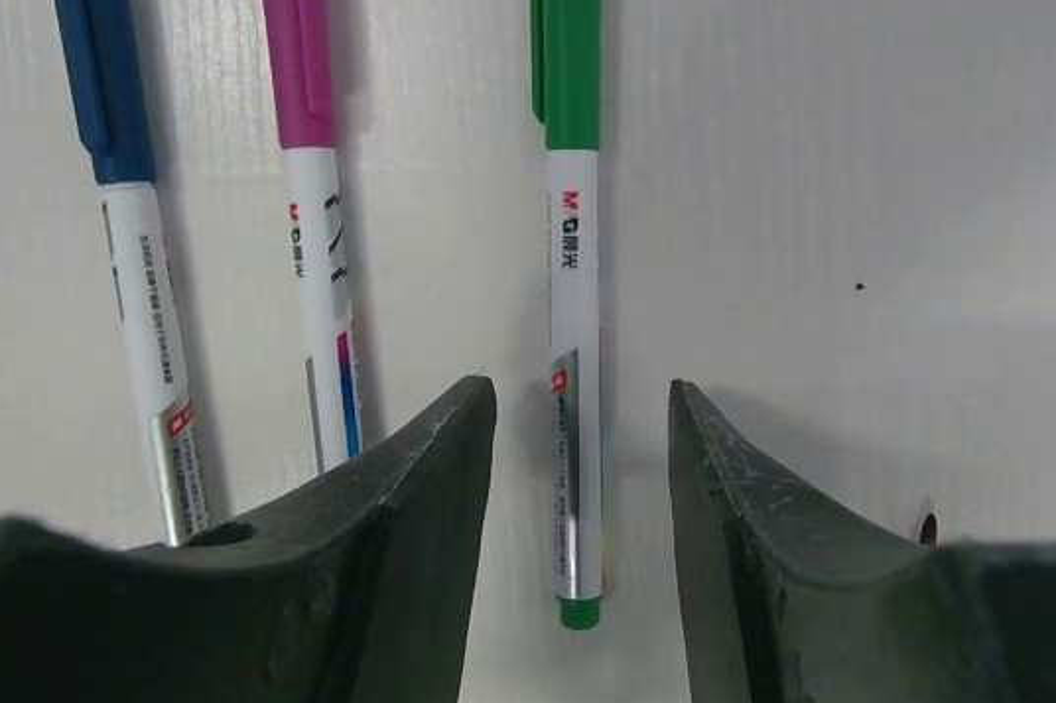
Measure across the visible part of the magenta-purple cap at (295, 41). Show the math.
Physical span ≈ 1.1 cm
Edge pixels: (269, 44), (328, 39)
Span in the image = √((328 - 269)² + (44 - 39)²) = 59 px
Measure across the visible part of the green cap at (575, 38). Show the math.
Physical span ≈ 1.4 cm
Edge pixels: (532, 38), (599, 38)
Span in the image = 599 - 532 = 67 px
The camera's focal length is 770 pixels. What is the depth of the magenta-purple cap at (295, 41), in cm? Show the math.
Distance from the camera = focal length · physical span / span in the image = 770 · 1.1 / 59 = 14.4 cm
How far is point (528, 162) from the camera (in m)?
0.159
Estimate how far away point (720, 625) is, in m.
0.065
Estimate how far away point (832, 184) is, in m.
0.158
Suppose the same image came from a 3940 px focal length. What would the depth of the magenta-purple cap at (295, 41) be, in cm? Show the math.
Distance from the camera = focal length · physical span / span in the image = 3940 · 1.1 / 59 = 73.5 cm
